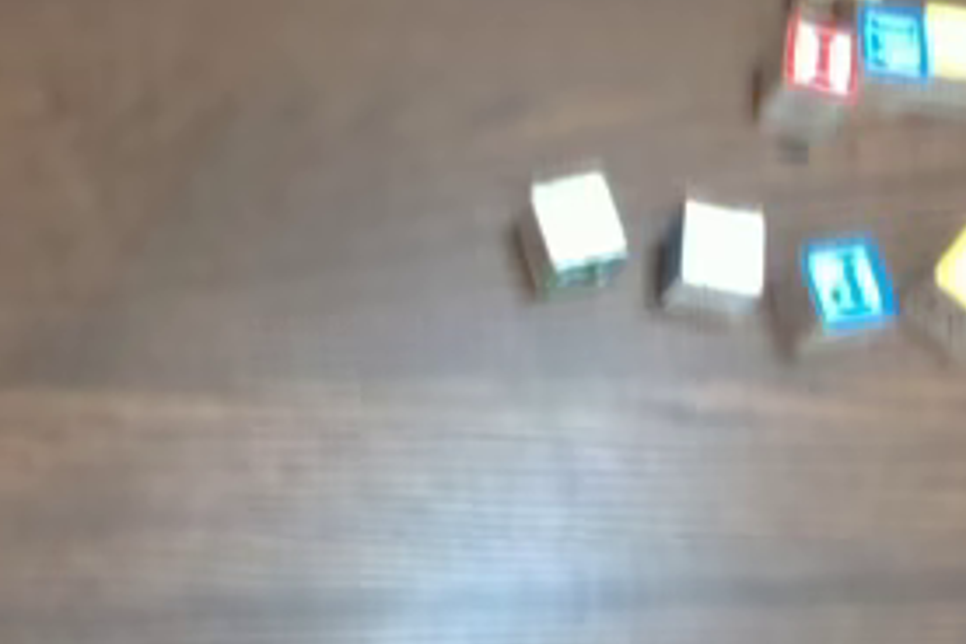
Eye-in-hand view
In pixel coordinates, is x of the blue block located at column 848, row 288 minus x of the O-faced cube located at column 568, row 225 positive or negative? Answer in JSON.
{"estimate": "positive"}

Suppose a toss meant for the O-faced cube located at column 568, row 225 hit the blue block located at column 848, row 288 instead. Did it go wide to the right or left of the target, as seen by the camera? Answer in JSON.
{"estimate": "right"}

